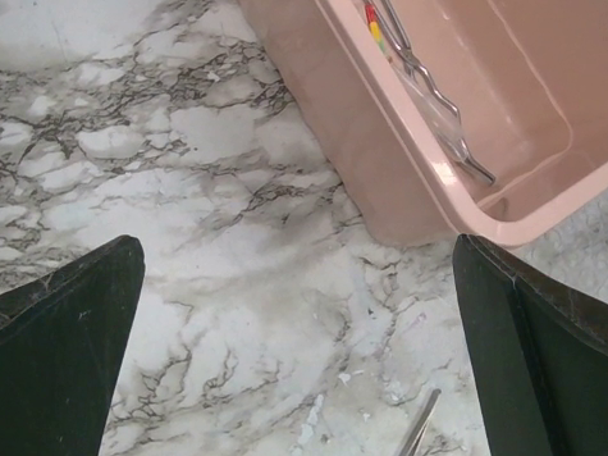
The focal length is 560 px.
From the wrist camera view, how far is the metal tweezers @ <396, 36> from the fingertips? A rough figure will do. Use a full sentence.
Measured from the fingertips, the metal tweezers @ <396, 36> are 33 centimetres away.
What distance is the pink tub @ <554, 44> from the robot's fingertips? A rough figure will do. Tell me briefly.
Distance from the fingertips to the pink tub @ <554, 44>: 33 centimetres.
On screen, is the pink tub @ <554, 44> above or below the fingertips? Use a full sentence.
In the photo, the pink tub @ <554, 44> is above the fingertips.
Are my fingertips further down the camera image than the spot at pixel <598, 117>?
Yes.
